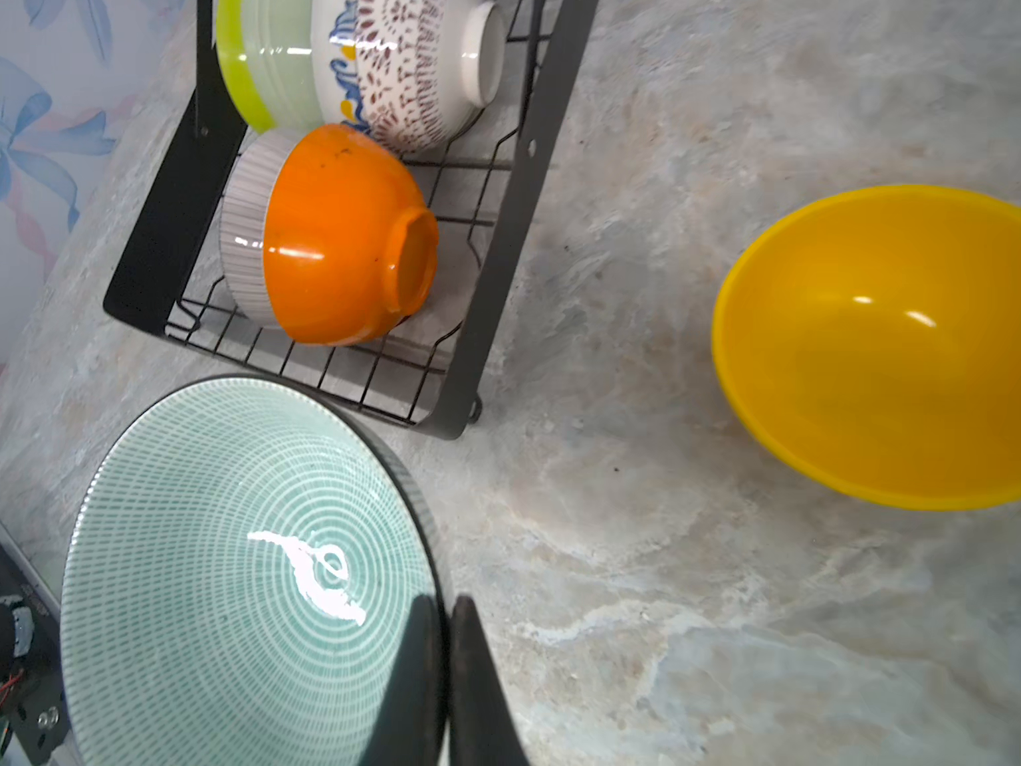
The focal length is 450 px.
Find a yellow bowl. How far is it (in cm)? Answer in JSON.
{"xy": [916, 348], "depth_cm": 19.3}
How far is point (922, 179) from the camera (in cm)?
22.2
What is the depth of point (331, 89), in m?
0.265
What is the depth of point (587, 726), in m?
0.219
